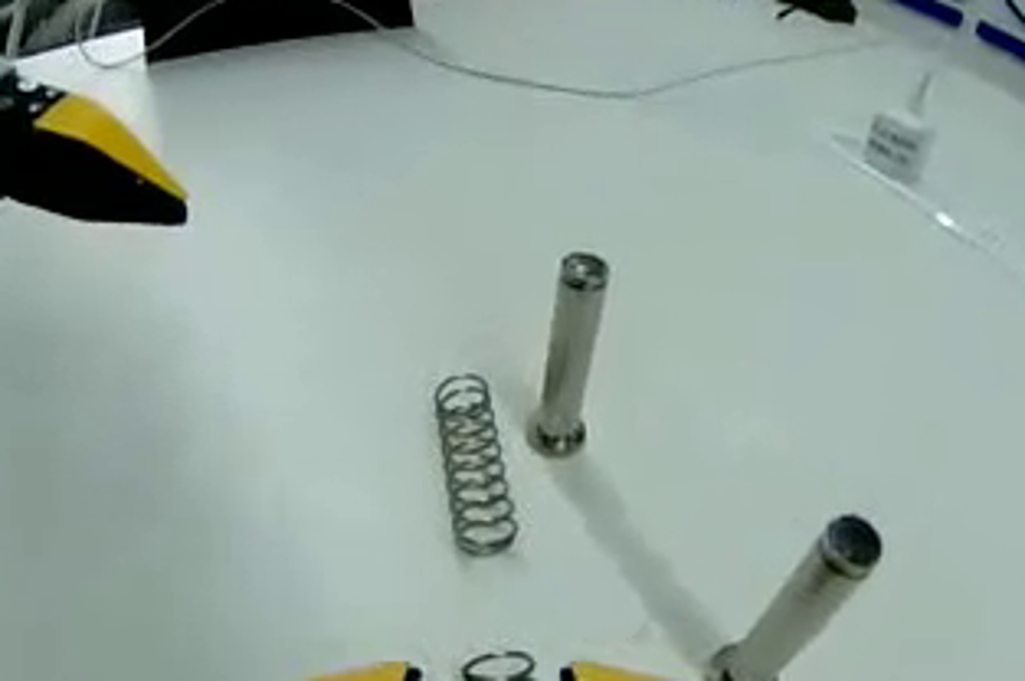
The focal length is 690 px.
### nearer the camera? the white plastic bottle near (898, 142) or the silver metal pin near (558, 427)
the silver metal pin

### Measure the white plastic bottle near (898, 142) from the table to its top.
41 mm

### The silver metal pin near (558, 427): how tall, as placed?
58 mm

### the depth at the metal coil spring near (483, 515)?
172 mm

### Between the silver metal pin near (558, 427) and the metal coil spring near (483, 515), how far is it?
32 mm

